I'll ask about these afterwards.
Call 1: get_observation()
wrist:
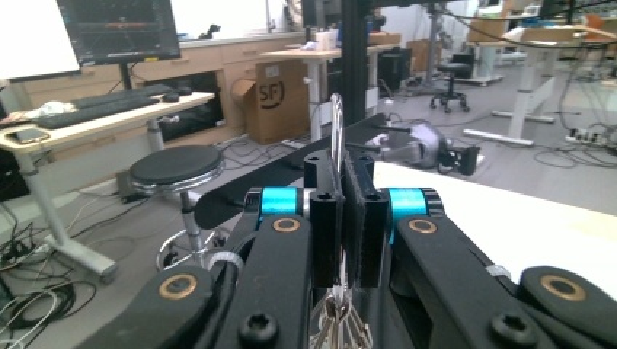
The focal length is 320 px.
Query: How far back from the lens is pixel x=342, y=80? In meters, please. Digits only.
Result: 1.35
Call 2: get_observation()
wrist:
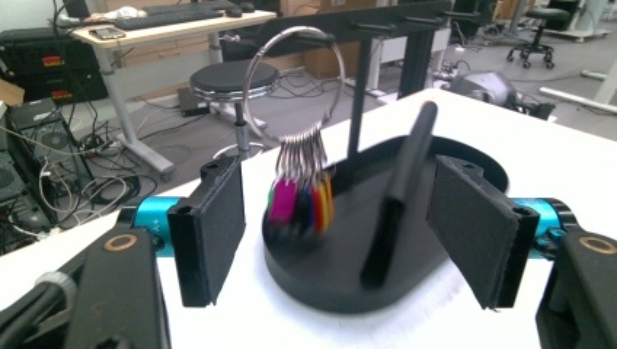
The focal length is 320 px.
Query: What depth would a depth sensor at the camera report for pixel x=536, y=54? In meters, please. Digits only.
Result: 3.16
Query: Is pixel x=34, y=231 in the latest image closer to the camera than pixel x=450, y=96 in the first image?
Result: yes
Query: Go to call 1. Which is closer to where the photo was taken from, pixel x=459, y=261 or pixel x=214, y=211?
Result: pixel x=459, y=261
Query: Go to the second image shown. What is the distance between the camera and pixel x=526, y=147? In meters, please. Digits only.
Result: 0.46
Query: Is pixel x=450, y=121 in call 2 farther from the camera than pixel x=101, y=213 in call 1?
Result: no
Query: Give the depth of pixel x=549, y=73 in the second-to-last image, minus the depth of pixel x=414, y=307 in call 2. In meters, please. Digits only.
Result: 2.32
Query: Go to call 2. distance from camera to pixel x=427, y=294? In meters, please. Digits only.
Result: 0.26
